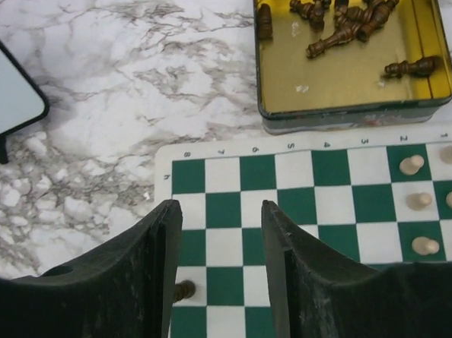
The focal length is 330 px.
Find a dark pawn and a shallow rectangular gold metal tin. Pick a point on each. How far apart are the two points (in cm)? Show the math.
Dark pawn: at (418, 68), depth ~ 32.3 cm
Shallow rectangular gold metal tin: at (327, 91), depth ~ 34.9 cm
Difference across the image ~ 8.5 cm
Depth difference = 34.9 - 32.3 = 2.6 cm
Distance = sqrt(difference across the image**2 + depth difference**2) = sqrt(8.5**2 + 2.6**2) = 8.9 cm
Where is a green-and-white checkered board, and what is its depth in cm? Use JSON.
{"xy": [327, 172], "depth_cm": 33.0}
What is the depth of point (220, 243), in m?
0.332
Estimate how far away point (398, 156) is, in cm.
32.1
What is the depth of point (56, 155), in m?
0.393
